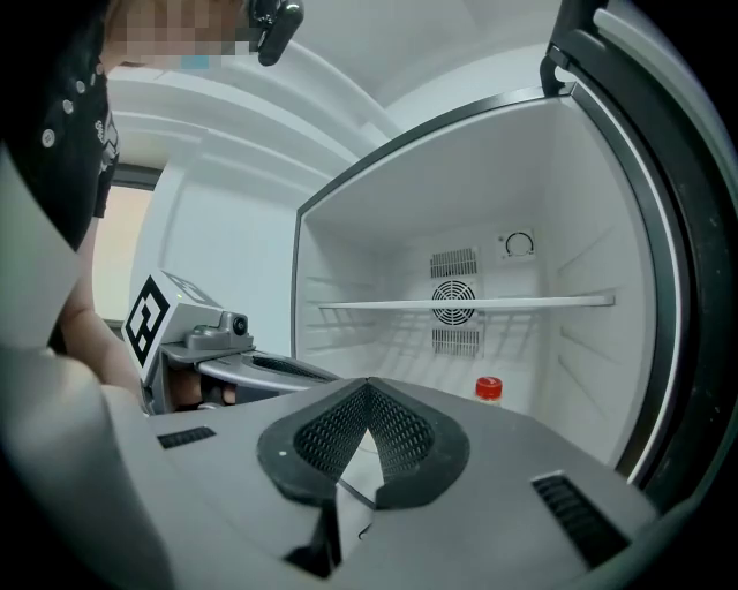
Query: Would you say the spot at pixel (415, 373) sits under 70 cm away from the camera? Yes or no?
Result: Yes
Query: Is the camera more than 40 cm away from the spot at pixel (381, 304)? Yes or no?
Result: No
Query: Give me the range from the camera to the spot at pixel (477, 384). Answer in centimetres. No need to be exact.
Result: 16
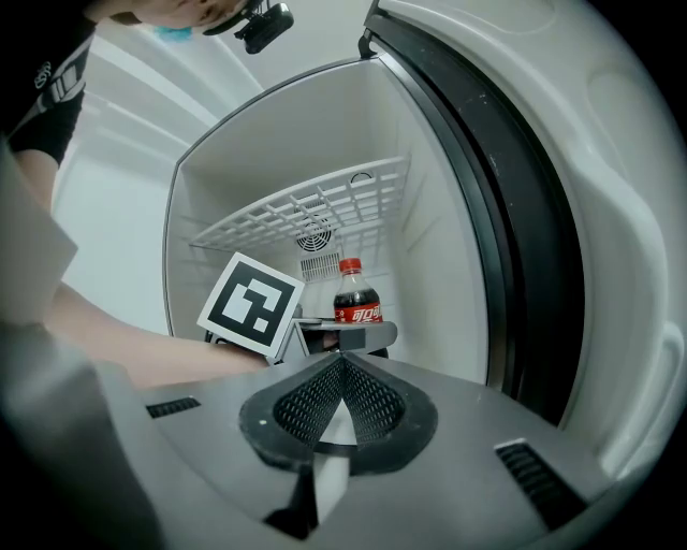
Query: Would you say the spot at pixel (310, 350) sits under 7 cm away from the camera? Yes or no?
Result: No
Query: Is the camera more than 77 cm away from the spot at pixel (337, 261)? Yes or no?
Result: No
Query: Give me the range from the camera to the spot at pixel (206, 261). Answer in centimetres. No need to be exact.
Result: 25
